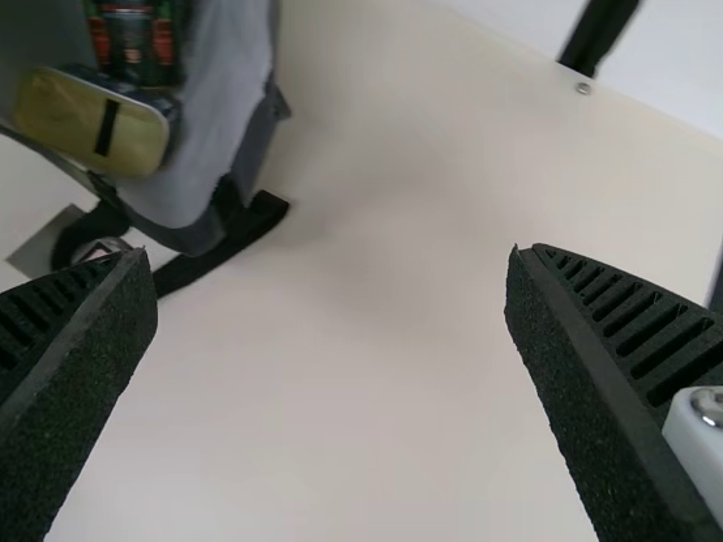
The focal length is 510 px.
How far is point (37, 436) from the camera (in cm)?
7.0
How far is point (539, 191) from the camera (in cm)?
42.9
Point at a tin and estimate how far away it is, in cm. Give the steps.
Position in the image: (93, 122)
Opposite edges: (17, 95), (170, 144)
Apparent span = √((170 − 17)² + (144 − 95)²) = 161 px
Real span ≈ 10.7 cm
Depth = focal length × real span / apparent span = 510 × 10.7 / 161 = 33.9 cm
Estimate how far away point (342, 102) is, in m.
0.456
